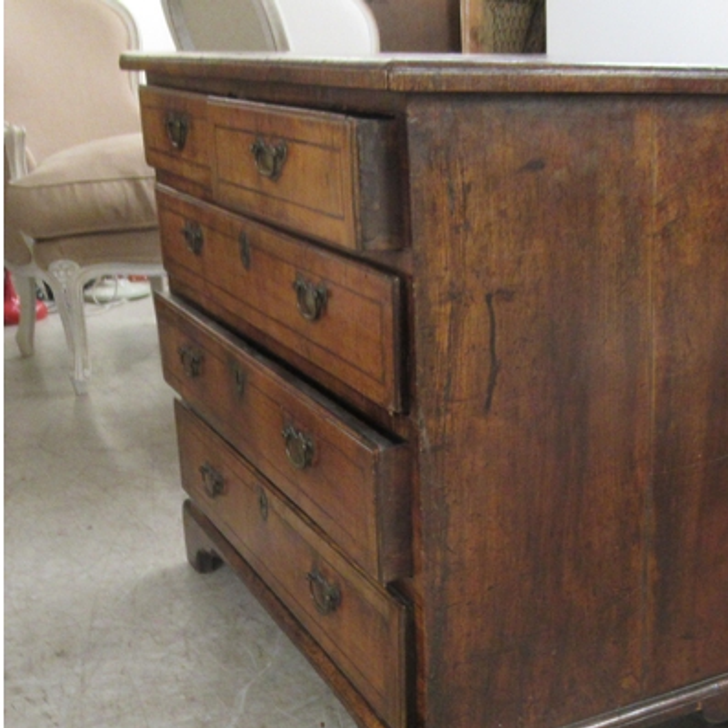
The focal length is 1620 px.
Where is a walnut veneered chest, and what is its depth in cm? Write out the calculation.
Pixel: (507, 391)
Edge pixels: (386, 61), (628, 727)
Span in the image = √((628 − 386)² + (727 − 61)²) = 709 px
True span ≈ 80.6 cm
Distance from the camera = focal length × true span ÷ span in the image = 1620 × 80.6 ÷ 709 = 184.2 cm
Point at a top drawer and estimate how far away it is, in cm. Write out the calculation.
Pixel: (310, 171)
Edge pixels: (213, 134), (400, 208)
Span in the image = √((400 − 213)² + (208 − 134)²) = 201 px
True span ≈ 21.7 cm
Distance from the camera = focal length × true span ÷ span in the image = 1620 × 21.7 ÷ 201 = 174.9 cm
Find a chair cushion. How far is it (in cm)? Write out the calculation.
Pixel: (85, 191)
Edge pixels: (6, 213), (151, 175)
Span in the image = √((151 − 6)² + (213 − 175)²) = 150 px
True span ≈ 33.0 cm
Distance from the camera = focal length × true span ÷ span in the image = 1620 × 33.0 ÷ 150 = 356.4 cm
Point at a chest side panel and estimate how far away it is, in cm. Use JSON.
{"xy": [530, 408], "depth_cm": 177.2}
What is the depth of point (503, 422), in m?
1.759
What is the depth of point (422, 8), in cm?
435.4
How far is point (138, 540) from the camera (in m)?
2.794
